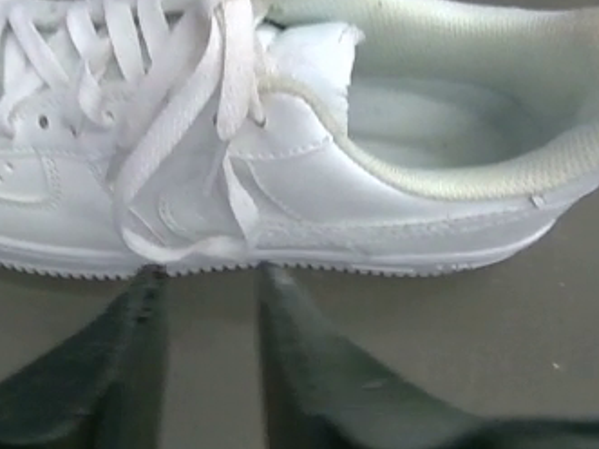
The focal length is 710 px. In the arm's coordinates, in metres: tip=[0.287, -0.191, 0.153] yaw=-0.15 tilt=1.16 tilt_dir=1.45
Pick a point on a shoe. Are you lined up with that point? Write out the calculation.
Shoe: pixel (306, 113)
Going straight down, the gripper lands at: (234, 338)
Gap right in the image ~ 0.024 m
Gap up in the image ~ 0.049 m
Image right, in the arm's axes = (cos(yaw), sin(yaw)) = (cos(-0.15), sin(-0.15)) = (0.989, -0.149)
Image up, in the arm's axes = (-sin(yaw), cos(yaw)) = (0.149, 0.989)
Move = gap right * image right + gap up * image up = 0.024 * (0.989, -0.149) + 0.049 * (0.149, 0.989) = (0.031, 0.045) m
New position = tip + move = (0.287, -0.191) + (0.031, 0.045) = (0.318, -0.146) m
Length of the move = sqrt(0.031**2 + 0.045**2) = 0.055 m
Lined up (within 0.02 m)? 0.055 >= 0.02, so no
